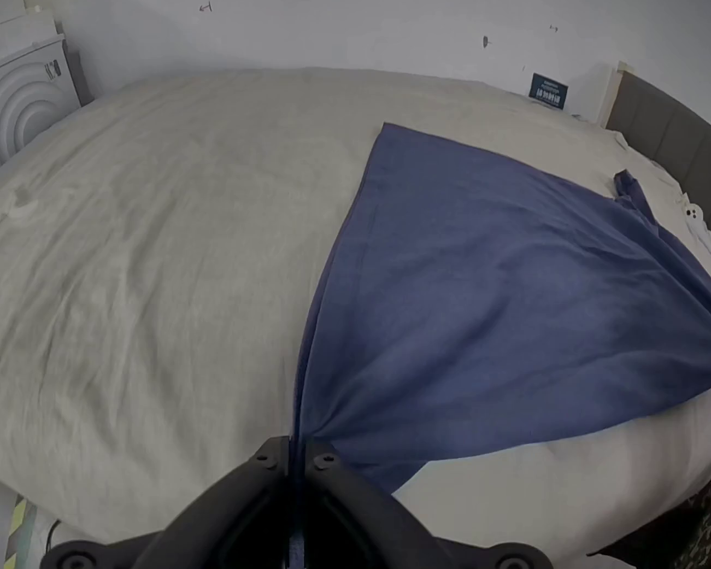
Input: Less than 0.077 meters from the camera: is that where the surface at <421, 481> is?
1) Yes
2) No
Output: 2) No
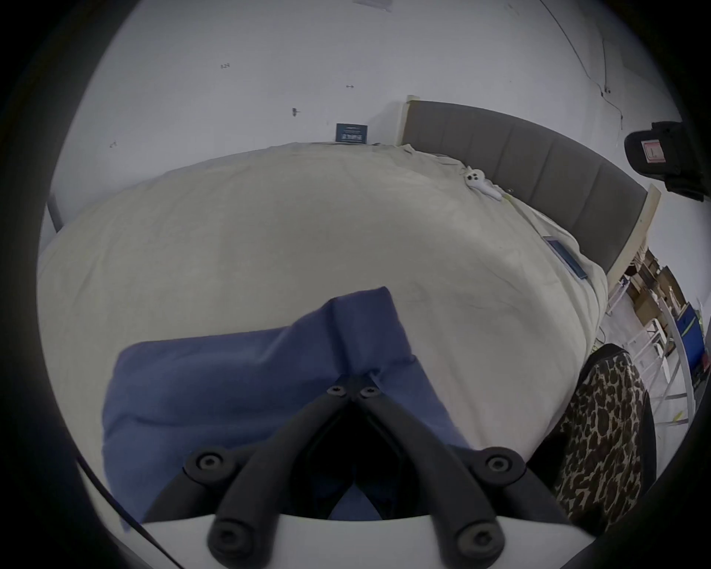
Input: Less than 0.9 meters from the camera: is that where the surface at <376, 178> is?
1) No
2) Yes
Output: 2) Yes
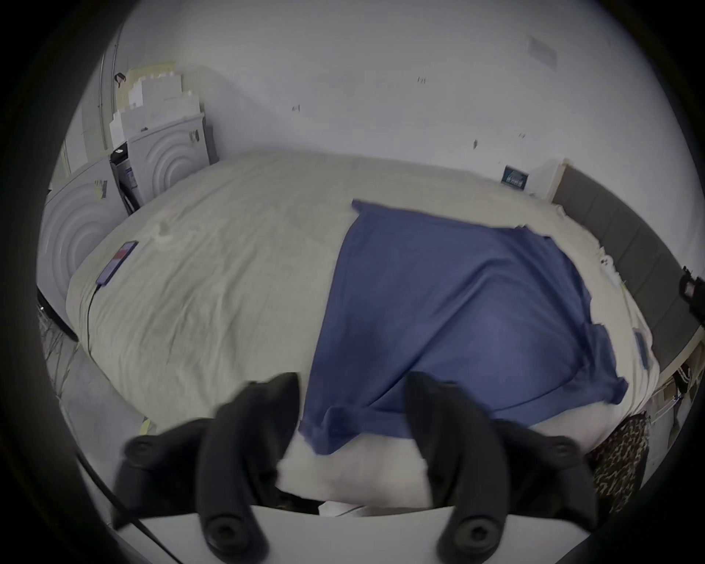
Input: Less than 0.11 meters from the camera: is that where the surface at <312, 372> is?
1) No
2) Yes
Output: 1) No
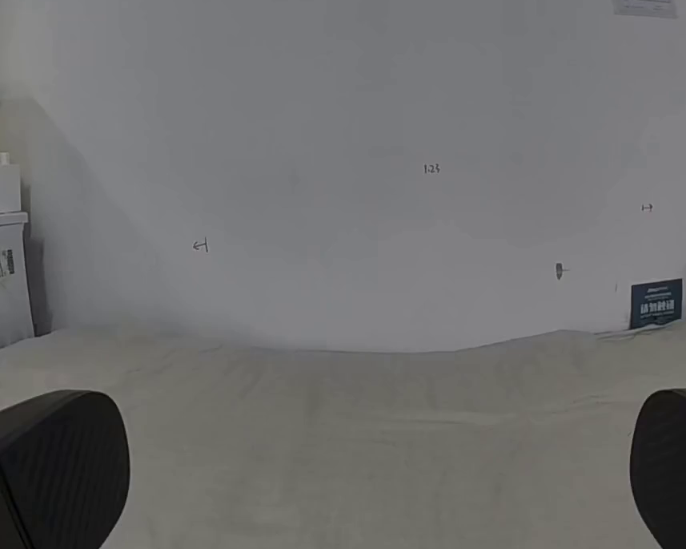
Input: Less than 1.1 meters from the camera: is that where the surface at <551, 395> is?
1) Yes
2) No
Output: 1) Yes
